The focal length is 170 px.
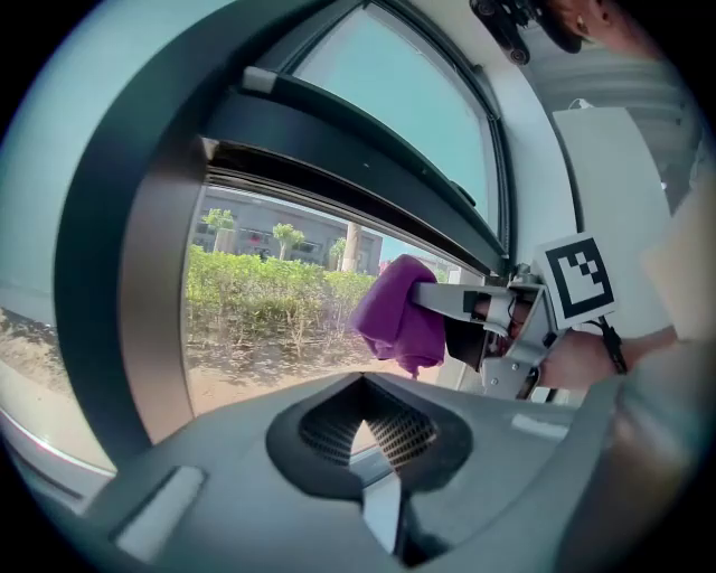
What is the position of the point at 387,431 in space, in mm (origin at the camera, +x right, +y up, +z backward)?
(17, -83, -79)

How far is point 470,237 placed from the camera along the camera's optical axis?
368 millimetres

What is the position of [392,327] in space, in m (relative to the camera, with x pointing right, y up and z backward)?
(0.036, -0.042, -0.173)

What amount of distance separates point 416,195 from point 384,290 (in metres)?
0.173

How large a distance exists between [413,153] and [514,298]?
8.89 inches

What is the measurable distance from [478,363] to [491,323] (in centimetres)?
4.7

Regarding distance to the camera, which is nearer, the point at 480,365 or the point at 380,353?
the point at 480,365

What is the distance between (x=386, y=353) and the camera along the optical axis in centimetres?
18.1

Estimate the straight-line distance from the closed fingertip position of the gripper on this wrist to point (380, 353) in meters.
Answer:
0.081

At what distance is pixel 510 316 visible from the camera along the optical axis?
10.5 cm

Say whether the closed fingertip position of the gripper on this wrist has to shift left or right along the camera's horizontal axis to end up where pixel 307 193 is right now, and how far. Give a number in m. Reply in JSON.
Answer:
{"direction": "left", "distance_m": 0.077}

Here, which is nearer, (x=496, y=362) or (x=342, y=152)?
(x=496, y=362)

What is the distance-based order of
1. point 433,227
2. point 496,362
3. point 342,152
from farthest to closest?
point 433,227 → point 342,152 → point 496,362

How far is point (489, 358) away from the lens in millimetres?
124

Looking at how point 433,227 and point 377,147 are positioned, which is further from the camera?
point 433,227

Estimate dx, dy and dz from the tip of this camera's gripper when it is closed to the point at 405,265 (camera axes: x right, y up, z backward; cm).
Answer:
(4.6, 7.8, -7.6)

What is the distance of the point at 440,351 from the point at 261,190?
30.7 cm

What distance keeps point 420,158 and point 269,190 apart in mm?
223

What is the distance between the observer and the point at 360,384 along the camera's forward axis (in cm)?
9.8

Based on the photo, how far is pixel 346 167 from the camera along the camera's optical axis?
0.560 feet

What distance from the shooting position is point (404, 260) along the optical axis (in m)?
0.191

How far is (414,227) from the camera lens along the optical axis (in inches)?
12.68

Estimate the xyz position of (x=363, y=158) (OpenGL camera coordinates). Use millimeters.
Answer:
(6, 161, -179)

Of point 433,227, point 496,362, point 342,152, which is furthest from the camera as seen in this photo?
point 433,227

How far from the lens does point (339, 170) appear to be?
0.550 ft

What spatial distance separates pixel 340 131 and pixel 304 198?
10.4 cm
